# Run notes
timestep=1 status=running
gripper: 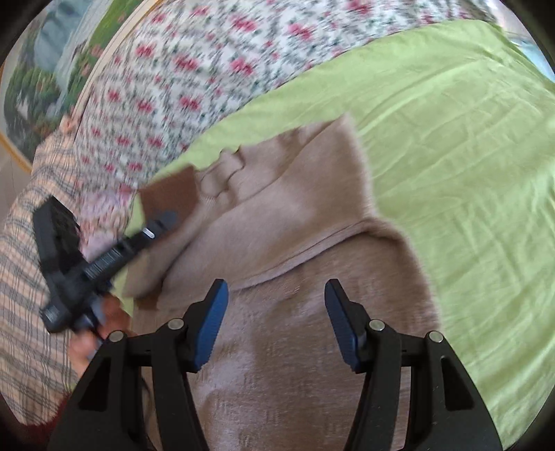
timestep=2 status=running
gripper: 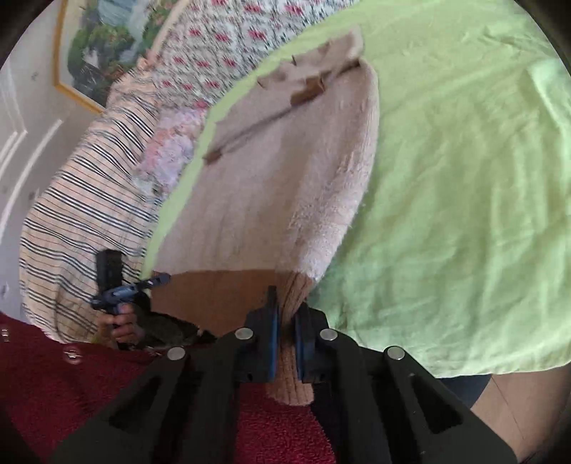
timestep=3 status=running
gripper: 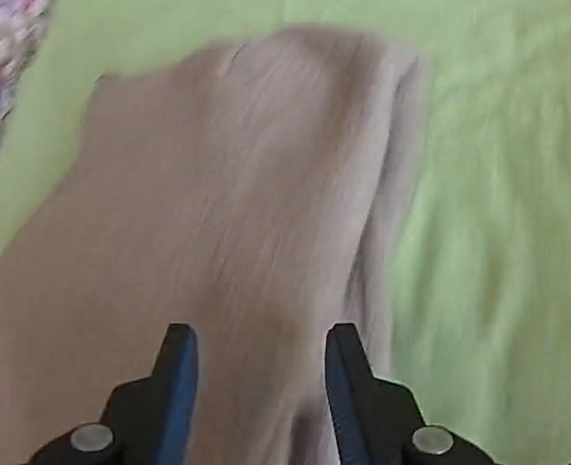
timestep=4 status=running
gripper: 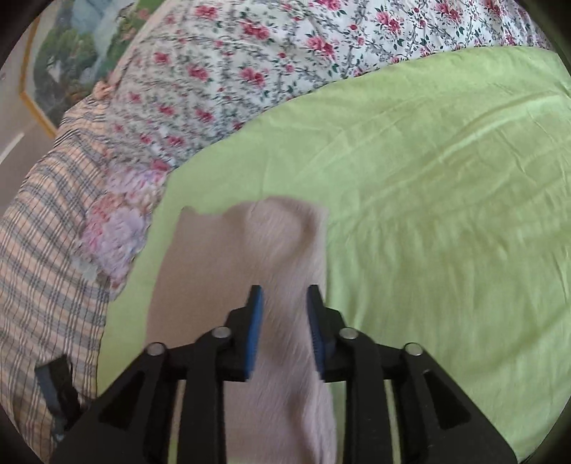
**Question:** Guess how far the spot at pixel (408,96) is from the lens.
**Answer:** roughly 23.5 cm

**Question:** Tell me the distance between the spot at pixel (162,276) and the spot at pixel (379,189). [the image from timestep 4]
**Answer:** roughly 28.4 cm

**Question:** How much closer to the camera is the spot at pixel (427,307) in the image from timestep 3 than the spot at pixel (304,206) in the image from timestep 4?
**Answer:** 4.3 cm

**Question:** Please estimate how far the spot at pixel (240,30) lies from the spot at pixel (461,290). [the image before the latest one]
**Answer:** roughly 23.9 cm

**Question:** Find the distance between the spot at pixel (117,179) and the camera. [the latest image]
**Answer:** roughly 53.1 cm

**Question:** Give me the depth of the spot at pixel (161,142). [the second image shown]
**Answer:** roughly 72.3 cm

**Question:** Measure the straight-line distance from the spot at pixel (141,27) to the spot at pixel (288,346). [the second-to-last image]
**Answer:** roughly 36.5 cm

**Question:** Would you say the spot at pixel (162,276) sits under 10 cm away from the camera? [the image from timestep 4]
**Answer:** no

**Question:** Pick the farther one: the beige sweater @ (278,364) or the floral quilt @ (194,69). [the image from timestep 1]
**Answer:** the floral quilt

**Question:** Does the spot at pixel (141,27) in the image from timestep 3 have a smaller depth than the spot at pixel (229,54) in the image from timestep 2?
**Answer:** yes

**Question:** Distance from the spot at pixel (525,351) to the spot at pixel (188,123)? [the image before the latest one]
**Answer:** roughly 17.2 cm

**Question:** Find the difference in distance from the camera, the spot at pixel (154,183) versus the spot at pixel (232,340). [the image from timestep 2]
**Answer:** roughly 67.2 cm

